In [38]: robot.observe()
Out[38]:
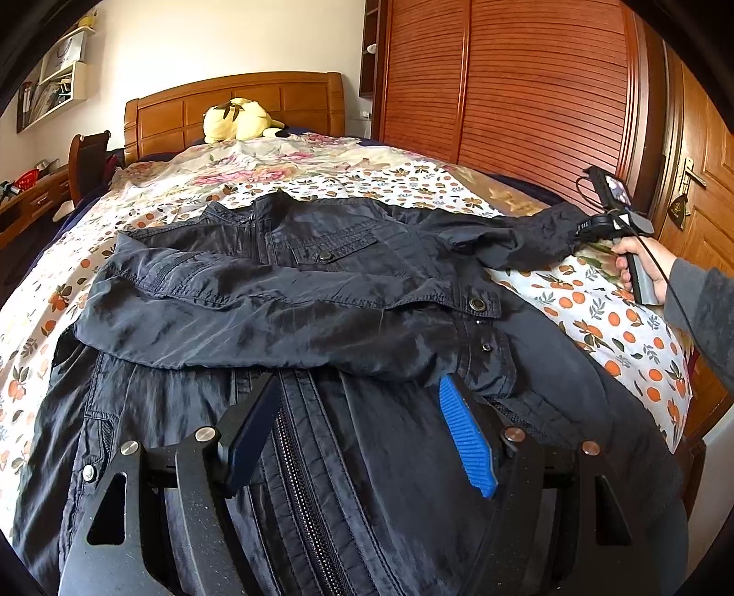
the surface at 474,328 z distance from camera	21.5cm.
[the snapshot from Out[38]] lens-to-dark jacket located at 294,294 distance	25.9cm.
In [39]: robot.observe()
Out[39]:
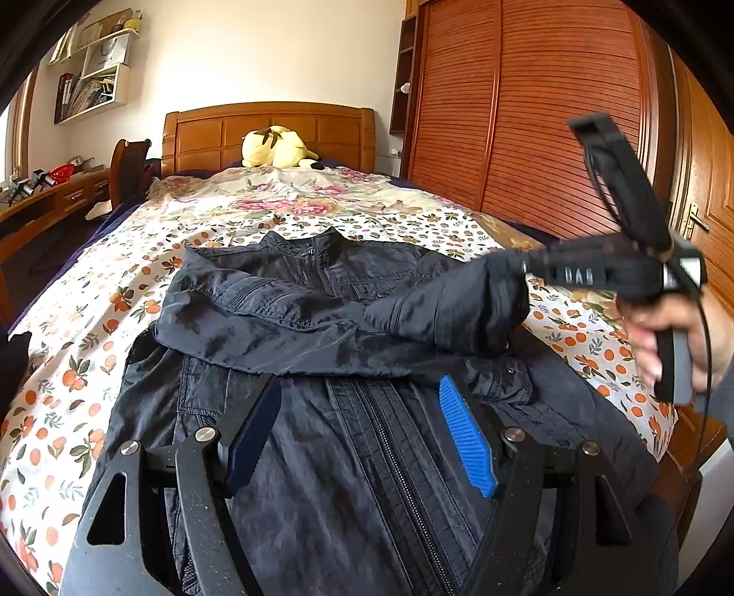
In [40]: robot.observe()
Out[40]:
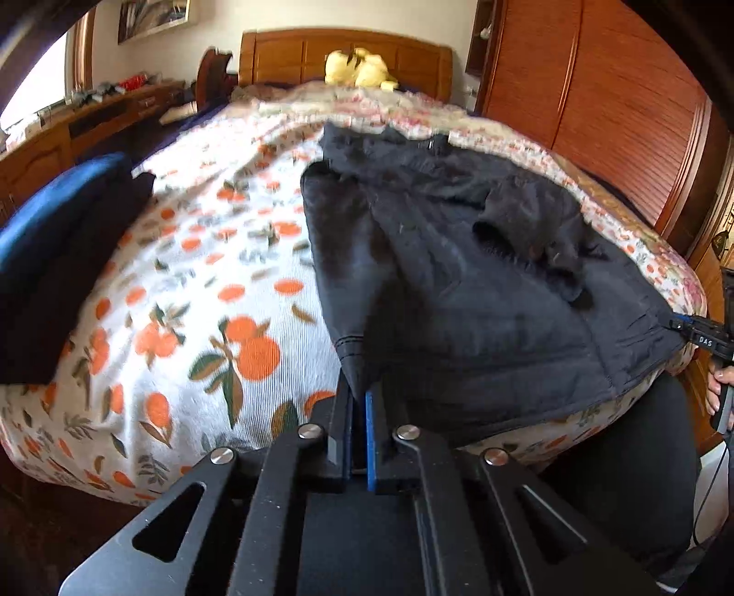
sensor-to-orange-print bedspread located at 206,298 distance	17.3cm.
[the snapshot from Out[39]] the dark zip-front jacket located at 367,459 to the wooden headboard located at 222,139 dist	181.4cm.
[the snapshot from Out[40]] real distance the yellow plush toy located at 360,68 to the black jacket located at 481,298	167.1cm.
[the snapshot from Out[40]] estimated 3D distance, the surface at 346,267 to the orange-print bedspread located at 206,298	9.7cm.
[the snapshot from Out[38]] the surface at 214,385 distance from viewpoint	17.6cm.
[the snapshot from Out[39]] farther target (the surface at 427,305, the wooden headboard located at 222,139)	The wooden headboard located at 222,139.
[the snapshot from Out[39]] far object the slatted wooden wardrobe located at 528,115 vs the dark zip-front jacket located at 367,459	The slatted wooden wardrobe.
